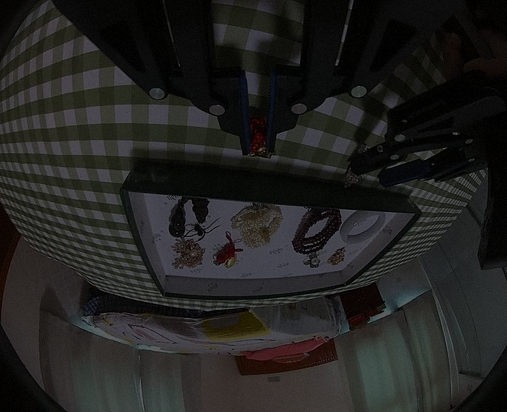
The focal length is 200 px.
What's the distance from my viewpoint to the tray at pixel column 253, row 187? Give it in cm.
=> 13.8 centimetres
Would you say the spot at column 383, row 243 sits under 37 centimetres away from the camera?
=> Yes
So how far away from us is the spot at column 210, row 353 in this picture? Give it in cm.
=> 166.9 centimetres
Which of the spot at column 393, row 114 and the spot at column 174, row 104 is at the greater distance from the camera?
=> The spot at column 174, row 104
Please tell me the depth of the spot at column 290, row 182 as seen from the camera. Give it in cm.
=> 15.7 centimetres
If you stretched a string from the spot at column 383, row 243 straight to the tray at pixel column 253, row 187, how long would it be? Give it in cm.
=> 24.5 centimetres
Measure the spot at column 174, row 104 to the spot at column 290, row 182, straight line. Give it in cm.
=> 10.7 centimetres
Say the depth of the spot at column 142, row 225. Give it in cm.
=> 15.5 centimetres
